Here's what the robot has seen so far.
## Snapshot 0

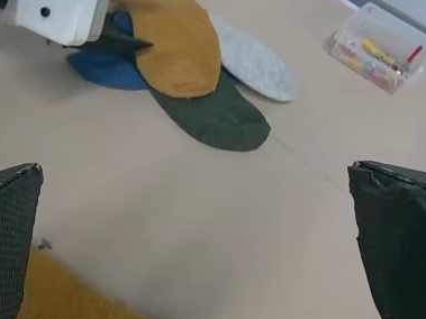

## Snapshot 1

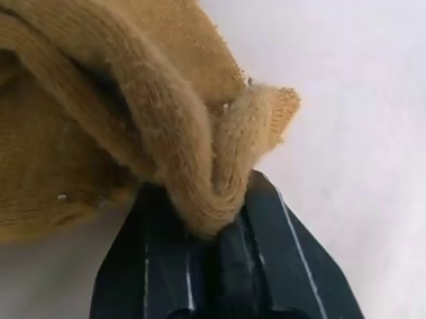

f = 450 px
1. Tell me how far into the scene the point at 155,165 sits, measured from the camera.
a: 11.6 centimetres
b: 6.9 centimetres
b
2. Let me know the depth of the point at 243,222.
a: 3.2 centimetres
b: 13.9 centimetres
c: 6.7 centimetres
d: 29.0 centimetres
c
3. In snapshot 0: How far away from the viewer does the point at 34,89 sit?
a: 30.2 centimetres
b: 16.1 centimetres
a
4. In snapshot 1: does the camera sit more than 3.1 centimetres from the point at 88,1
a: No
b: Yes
b
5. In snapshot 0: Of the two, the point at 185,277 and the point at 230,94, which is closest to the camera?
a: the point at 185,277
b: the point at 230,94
a
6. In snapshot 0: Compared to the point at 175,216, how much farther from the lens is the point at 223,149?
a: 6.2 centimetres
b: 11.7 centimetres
a
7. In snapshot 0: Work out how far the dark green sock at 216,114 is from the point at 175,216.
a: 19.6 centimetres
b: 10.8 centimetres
b
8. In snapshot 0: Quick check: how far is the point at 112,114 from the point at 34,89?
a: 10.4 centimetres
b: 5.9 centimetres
b
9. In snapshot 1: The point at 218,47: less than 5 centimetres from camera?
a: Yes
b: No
b
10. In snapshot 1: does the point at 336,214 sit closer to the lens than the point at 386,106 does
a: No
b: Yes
b
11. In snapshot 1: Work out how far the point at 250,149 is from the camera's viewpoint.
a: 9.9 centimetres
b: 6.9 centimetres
b
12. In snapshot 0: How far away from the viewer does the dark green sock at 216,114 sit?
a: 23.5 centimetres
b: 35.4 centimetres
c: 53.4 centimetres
b
